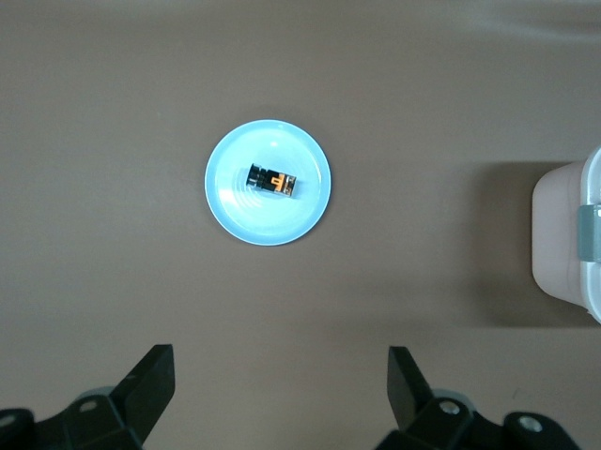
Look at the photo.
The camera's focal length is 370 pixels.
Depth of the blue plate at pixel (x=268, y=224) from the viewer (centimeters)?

55.0 centimeters

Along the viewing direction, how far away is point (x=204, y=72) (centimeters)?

55.6 centimeters

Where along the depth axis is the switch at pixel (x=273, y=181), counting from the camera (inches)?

20.4 inches

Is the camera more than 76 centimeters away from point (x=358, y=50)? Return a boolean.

False

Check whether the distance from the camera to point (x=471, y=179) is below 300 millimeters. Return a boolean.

False

